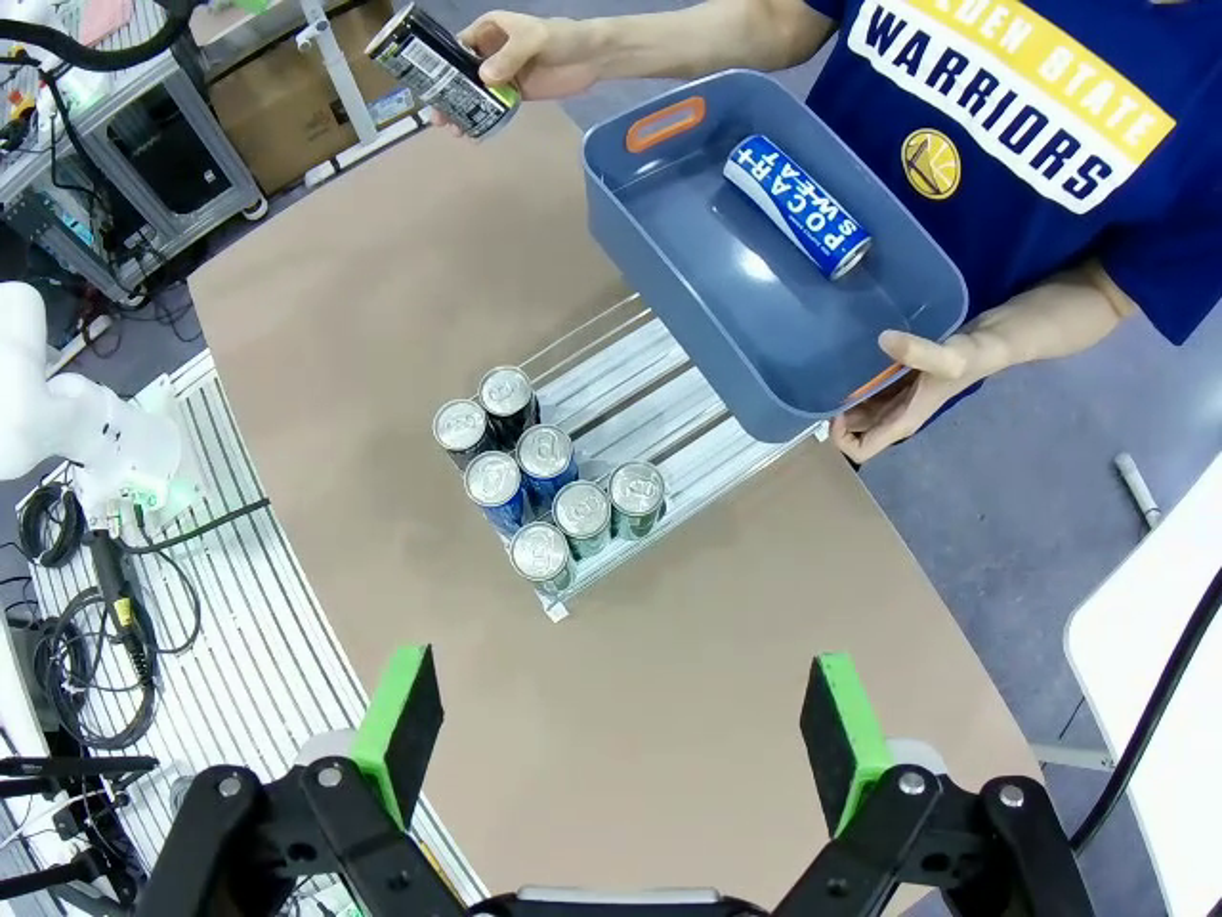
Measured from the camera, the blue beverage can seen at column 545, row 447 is 62.1cm away.
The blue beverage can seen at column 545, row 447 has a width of 4.6cm.
